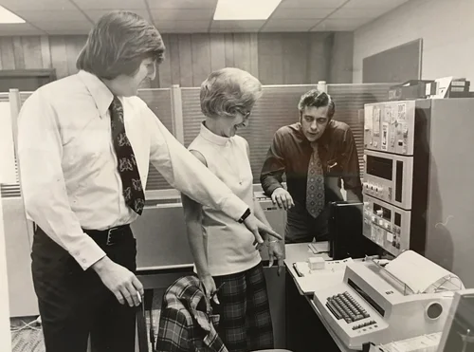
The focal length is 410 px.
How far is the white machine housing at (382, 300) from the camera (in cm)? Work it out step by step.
Opposite edges: (320, 289), (439, 331)
True size ≈ 32.9 cm
Apparent size = √((439 − 320)² + (331 − 289)²) = 126 px
Distance = focal length × true size / apparent size = 410 × 32.9 / 126 = 107.1 cm
